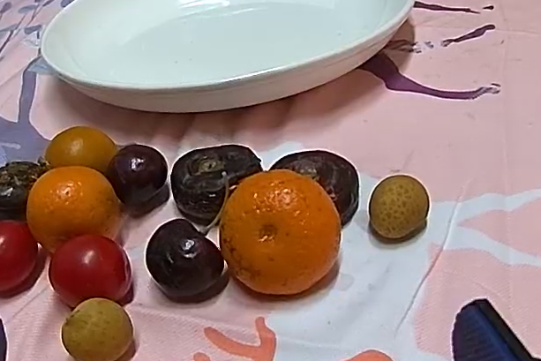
Q: If motion from the dark plum at pixel (182, 259)'s position to the small tan fruit at pixel (402, 199)'s position continued one more equal step, would it end up to the left or right of the small tan fruit at pixel (402, 199)? Return JSON.
A: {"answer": "right"}
Q: If the small tan fruit at pixel (402, 199) were nudged slightly to the left from the camera's view, would the small tan fruit at pixel (402, 199) and the dark plum at pixel (182, 259) end up further apart or closer together? Return JSON.
A: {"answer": "closer together"}
